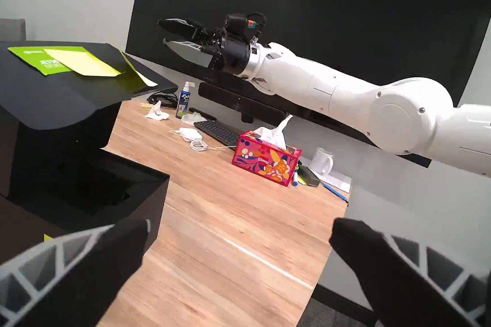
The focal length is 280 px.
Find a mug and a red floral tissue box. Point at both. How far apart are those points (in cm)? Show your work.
Mug: pixel (322, 161), depth ≈ 120.1 cm
Red floral tissue box: pixel (256, 156), depth ≈ 101.3 cm
Gap in the image plane ≈ 29.9 cm
Depth gap = 120.1 - 101.3 = 18.8 cm
Distance = √(gap in the image plane² + depth gap²) = √(29.9² + 18.8²) = 35.3 cm
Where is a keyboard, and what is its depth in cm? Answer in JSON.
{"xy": [218, 130], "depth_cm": 136.4}
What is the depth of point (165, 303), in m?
0.438
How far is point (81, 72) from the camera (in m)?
0.307
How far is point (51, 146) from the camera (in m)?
0.456
